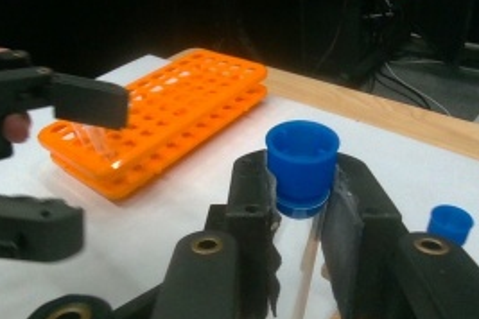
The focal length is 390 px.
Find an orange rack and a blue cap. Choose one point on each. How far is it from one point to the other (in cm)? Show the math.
Orange rack: at (192, 97), depth ≈ 42.8 cm
Blue cap: at (302, 142), depth ≈ 8.3 cm
Difference in the image plane ≈ 10.6 cm
Depth difference = 42.8 - 8.3 = 34.5 cm
Total distance = √(difference in the image plane² + depth difference²) = √(10.6² + 34.5²) = 36.1 cm
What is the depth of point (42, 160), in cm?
44.3
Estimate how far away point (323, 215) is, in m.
0.087
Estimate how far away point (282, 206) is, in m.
0.082
